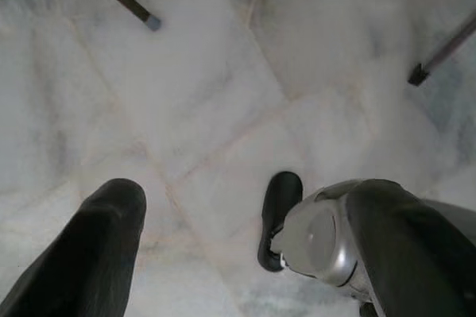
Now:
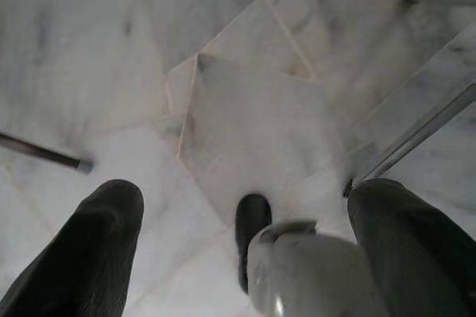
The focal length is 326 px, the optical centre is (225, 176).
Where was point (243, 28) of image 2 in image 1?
out of view
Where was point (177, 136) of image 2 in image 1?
[248, 4]
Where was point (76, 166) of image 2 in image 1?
[145, 20]
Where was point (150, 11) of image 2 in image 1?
out of view
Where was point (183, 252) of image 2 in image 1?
[242, 122]
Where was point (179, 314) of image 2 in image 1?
[232, 186]
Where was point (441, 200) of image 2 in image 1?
out of view
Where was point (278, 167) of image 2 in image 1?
[346, 45]
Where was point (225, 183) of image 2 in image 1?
[291, 56]
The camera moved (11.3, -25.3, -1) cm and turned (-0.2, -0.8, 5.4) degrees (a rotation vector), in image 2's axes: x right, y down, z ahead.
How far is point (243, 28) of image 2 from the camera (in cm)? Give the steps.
Same point in image 1: out of view, so can't triangulate
Estimated depth ≈ 61.3 cm
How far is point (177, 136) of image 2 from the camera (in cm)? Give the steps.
Same point in image 1: (248, 4)
Lens distortion: small
With the camera's turn undone = (248, 4) rotated by (0.2, 0.8, -5.4) degrees = (236, 1)
Shift in y = 1 - 136 = -135 px
Pixels from centre = 1 - 176 = -175 px
Depth = (focal length · move down - pixels from centre · move ahead) / shift = (326 · (-25.3) - (-175) · (-1)) / (-135) = (-8247.8 - 175) / (-135) = -8422.8 / (-135) = 62.4 cm
